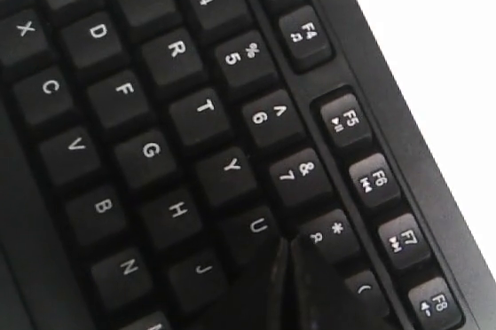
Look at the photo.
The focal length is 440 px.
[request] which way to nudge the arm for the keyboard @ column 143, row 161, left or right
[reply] Pretty sure it's left.
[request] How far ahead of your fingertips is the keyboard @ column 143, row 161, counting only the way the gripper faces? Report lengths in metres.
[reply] Roughly 0.017 metres ahead of the tips.
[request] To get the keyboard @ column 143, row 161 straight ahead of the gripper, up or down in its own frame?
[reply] The gripper should go up.
